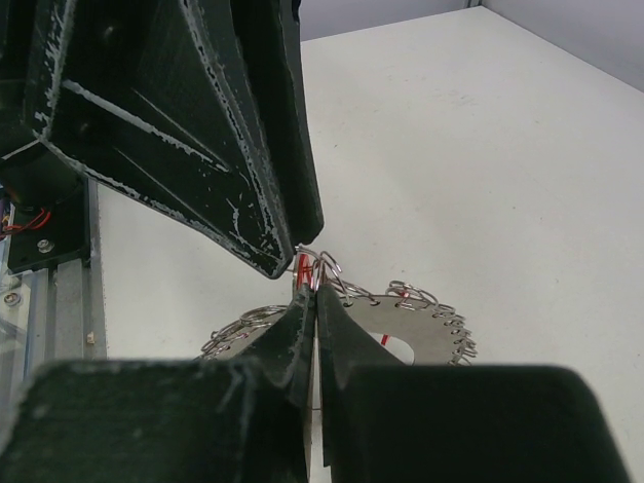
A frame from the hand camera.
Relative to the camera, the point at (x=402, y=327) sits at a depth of 6.8in.
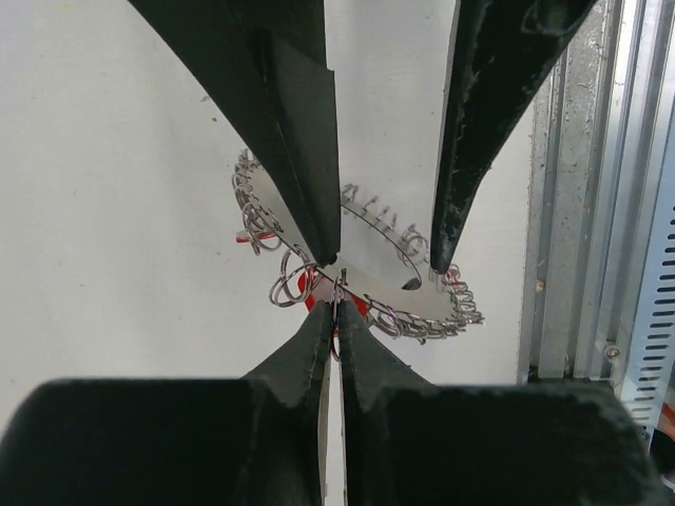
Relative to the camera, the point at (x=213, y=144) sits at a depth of 12.6in.
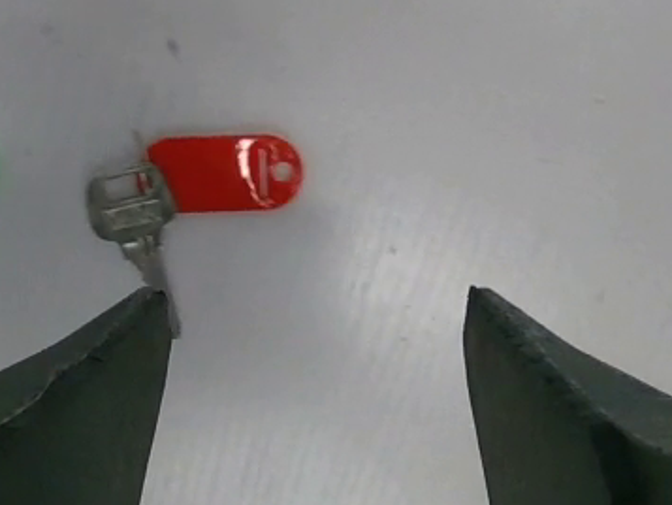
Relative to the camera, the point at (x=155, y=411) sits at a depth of 5.4in.
